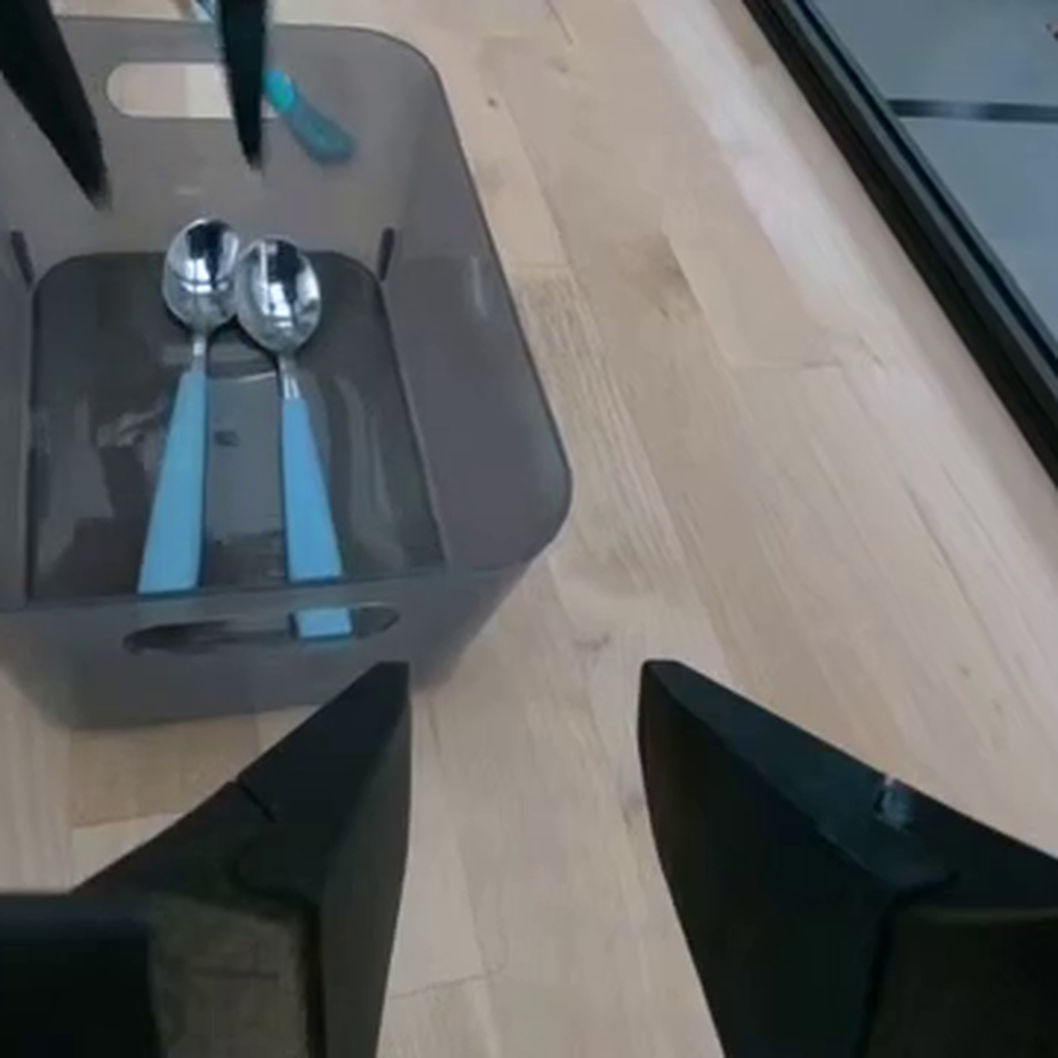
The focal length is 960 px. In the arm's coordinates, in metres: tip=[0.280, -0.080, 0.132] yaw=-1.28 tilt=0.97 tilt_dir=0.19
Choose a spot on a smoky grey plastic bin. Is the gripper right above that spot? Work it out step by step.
Smoky grey plastic bin: at (436, 430)
Where the gripper would land: (388, 955)
Offset right in the image ~ 0.007 m
Offset up in the image ~ 0.149 m
Image right, in the arm's axes = (cos(yaw), sin(yaw)) = (cos(-1.28), sin(-1.28)) = (0.287, -0.958)
Image up, in the arm's axes = (-sin(yaw), cos(yaw)) = (0.958, 0.287)
Move = offset right * image right + offset up * image up = 0.007 * (0.287, -0.958) + 0.149 * (0.958, 0.287) = (0.145, 0.036) m
Goal = tip + move = (0.280, -0.080) + (0.145, 0.036) = (0.425, -0.044) m
Length of the move = sqrt(0.145**2 + 0.036**2) = 0.149 m
Lined up (within 0.02 m)? 0.149 >= 0.02, so no
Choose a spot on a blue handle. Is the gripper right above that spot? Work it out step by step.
Blue handle: at (304, 486)
Where the gripper would land: (388, 955)
Offset right in the image ~ -0.032 m
Offset up in the image ~ 0.128 m
Image right, in the arm's axes = (cos(yaw), sin(yaw)) = (cos(-1.28), sin(-1.28)) = (0.287, -0.958)
Image up, in the arm's axes = (-sin(yaw), cos(yaw)) = (0.958, 0.287)
Move = offset right * image right + offset up * image up = -0.032 * (0.287, -0.958) + 0.128 * (0.958, 0.287) = (0.113, 0.067) m
Goal = tip + move = (0.280, -0.080) + (0.113, 0.067) = (0.393, -0.013) m
Length of the move = sqrt(0.113**2 + 0.067**2) = 0.131 m
Lined up (within 0.02 m)? 0.131 >= 0.02, so no
